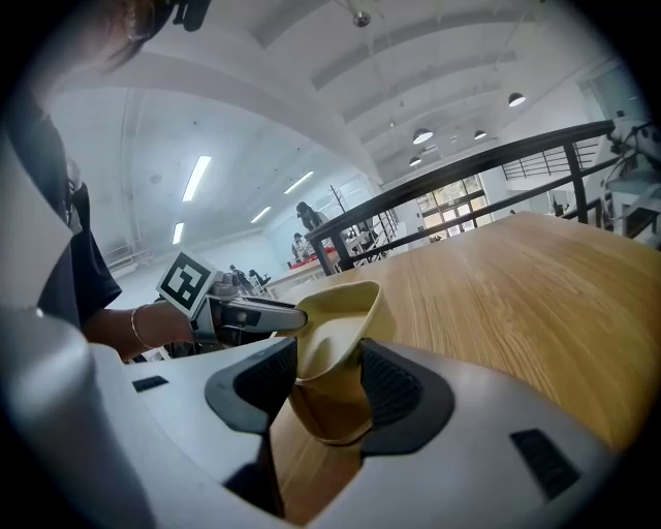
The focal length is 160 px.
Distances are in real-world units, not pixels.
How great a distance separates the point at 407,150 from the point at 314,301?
7364 millimetres

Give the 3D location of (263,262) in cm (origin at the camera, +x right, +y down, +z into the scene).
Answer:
(-286.9, 0.1, 670.9)

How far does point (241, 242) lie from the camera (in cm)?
620.3

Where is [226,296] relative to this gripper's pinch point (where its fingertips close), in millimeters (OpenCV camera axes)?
(-123, -11, 72)

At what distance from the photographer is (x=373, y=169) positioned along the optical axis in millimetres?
4944

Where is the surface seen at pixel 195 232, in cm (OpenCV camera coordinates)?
(-501.0, -113.5, 484.4)

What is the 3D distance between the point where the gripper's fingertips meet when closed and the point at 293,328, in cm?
9.7

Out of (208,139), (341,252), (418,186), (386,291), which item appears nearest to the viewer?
(386,291)

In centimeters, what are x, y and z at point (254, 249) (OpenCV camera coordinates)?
(-326.2, -59.6, 657.1)

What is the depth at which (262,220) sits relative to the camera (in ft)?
21.75

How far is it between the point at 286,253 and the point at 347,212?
617.6 cm

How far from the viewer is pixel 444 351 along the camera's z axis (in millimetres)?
159

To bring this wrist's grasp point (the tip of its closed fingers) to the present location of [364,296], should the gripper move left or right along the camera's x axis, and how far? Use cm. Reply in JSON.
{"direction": "right", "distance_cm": 4.3}

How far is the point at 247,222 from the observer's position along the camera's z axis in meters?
6.40

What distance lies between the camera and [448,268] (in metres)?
0.33

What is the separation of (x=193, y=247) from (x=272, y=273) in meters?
3.39

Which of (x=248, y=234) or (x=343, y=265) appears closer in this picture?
(x=343, y=265)

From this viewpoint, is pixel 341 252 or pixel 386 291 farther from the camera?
pixel 341 252

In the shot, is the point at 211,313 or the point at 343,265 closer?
the point at 211,313

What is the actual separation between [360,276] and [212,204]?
18.380 feet

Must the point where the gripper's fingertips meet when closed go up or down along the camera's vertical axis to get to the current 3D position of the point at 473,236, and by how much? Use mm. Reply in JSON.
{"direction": "up", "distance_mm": 143}

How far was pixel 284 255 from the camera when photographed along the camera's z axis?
6.71 m

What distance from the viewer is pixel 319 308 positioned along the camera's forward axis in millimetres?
239

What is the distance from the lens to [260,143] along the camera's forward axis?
9.909ft

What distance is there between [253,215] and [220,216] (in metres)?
1.40

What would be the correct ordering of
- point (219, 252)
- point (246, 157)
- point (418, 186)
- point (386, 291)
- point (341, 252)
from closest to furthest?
point (386, 291) < point (418, 186) < point (341, 252) < point (246, 157) < point (219, 252)

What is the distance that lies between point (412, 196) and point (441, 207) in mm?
7543
